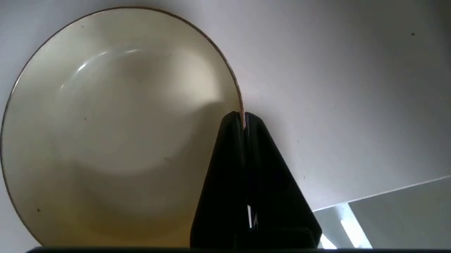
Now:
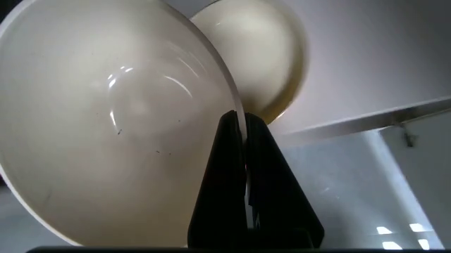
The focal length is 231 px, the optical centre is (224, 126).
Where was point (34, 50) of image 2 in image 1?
out of view
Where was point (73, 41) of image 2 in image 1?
out of view
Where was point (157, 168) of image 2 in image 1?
out of view
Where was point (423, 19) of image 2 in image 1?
[398, 76]
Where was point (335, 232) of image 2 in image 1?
out of view
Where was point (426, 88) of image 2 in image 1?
[409, 177]
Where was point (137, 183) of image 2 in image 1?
out of view
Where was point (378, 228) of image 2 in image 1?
out of view
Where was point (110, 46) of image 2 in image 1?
out of view
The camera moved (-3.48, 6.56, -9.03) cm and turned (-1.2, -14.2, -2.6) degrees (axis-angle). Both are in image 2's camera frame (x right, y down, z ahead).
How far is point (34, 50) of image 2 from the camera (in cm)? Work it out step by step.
Match in image 1: out of view, so can't triangulate
Estimated depth: about 14.2 cm
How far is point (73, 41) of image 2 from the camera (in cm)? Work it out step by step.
Match in image 1: out of view, so can't triangulate
Estimated depth: about 15.0 cm
